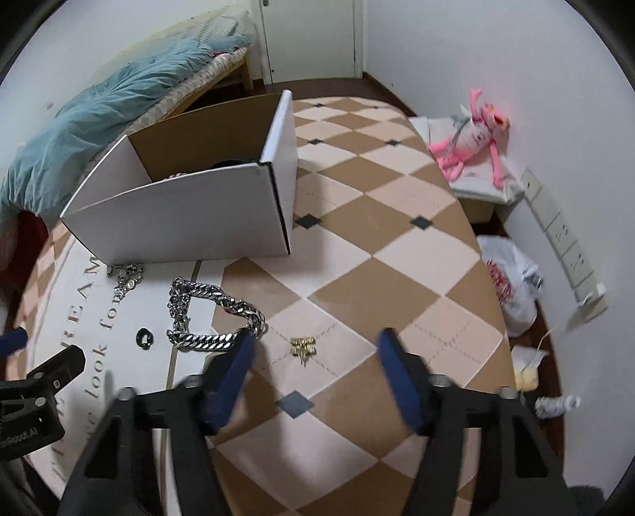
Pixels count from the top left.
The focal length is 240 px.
Prompt: So how far away from us is the plastic bag near <512, 278> in this picture? Reply in plain English.
Response: Roughly 16.4 inches from the viewpoint.

Prompt: If you measured from the camera, would the pink plush toy near <472, 135> or the checkered cloth near <377, 254> be closer? Reply in plain English.
Response: The checkered cloth is the nearer one.

Prompt: Distance from the checkered cloth near <377, 254> to the pink plush toy near <472, 135>? Reply in plain English.
Response: Approximately 28.1 inches.

Prompt: Tell me if the white cardboard box near <191, 214> is beyond 2 inches from the camera. Reply YES or NO.
Response: YES

Prompt: How far off is point <474, 310> from whoever took this picture? Reply in plain English.
Response: Maybe 5.0 inches.

